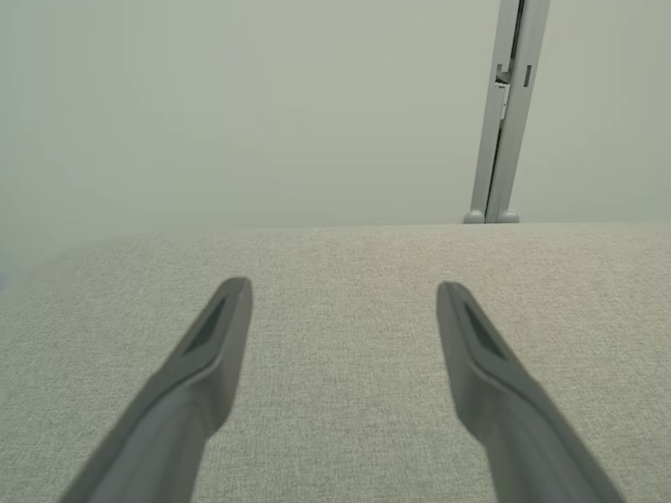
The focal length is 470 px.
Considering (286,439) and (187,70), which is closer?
(286,439)

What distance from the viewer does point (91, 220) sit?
2.909 ft

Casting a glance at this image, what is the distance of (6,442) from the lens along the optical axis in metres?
0.266

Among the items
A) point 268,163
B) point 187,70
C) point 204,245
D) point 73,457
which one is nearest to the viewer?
point 73,457

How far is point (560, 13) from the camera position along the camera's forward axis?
744 millimetres

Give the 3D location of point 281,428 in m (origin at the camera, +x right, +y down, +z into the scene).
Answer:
(-0.032, 0.105, 0.270)

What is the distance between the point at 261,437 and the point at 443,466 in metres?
0.104

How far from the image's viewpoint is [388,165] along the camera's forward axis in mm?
859

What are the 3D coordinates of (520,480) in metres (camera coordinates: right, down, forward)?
(0.027, 0.034, 0.067)

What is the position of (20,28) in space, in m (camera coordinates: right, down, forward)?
(-0.500, -0.355, 0.723)

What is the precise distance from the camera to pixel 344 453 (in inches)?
10.11

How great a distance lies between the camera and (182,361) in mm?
79

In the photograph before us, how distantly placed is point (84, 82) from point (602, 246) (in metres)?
0.800

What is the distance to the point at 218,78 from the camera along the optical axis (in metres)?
0.775

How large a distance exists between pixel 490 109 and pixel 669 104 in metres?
0.317

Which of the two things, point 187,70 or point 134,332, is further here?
point 187,70

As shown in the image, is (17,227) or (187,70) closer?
(187,70)

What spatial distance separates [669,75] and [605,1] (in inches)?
7.04

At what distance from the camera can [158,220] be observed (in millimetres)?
892

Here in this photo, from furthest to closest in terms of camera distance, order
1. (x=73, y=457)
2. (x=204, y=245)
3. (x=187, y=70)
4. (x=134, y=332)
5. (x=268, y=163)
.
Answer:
(x=268, y=163) > (x=187, y=70) > (x=204, y=245) > (x=134, y=332) > (x=73, y=457)

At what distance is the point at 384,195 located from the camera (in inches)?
34.89

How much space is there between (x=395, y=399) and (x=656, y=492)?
0.146 metres

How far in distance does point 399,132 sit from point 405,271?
47.1 cm
